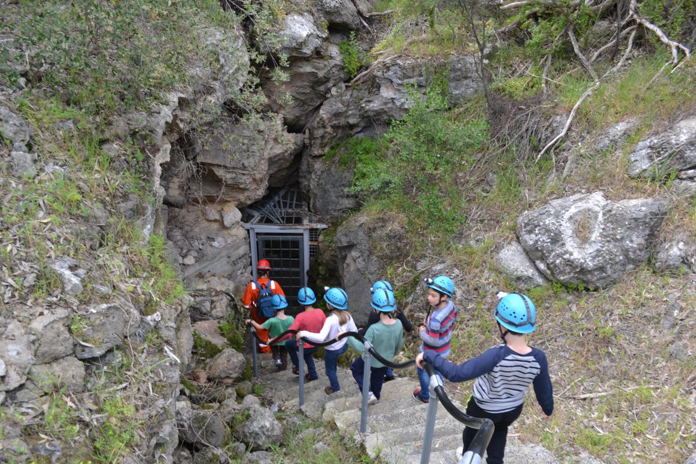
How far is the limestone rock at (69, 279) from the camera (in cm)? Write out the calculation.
Opposite edges: (69, 257), (69, 295)
Actual span ~ 28.2 cm
Span in the image = 295 - 257 = 38 px
Focal length ~ 440 px
Distance from the camera = focal length * actual span / span in the image = 440 * 28.2 / 38 = 326.5 cm
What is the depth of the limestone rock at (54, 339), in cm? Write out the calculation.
Opposite edges: (50, 311), (57, 359)
Actual span ~ 32.0 cm
Span in the image = sqrt((57 - 50)**2 + (359 - 311)**2) = 49 px
Distance from the camera = focal length * actual span / span in the image = 440 * 32.0 / 49 = 287.3 cm
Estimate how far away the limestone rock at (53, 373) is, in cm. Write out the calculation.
Opposite edges: (29, 374), (85, 373)
Actual span ~ 36.2 cm
Span in the image = sqrt((85 - 29)**2 + (374 - 373)**2) = 56 px
Distance from the camera = focal length * actual span / span in the image = 440 * 36.2 / 56 = 284.4 cm
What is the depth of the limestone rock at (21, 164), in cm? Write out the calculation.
Opposite edges: (23, 151), (23, 177)
Actual span ~ 22.2 cm
Span in the image = 177 - 151 = 26 px
Distance from the camera = focal length * actual span / span in the image = 440 * 22.2 / 26 = 375.7 cm
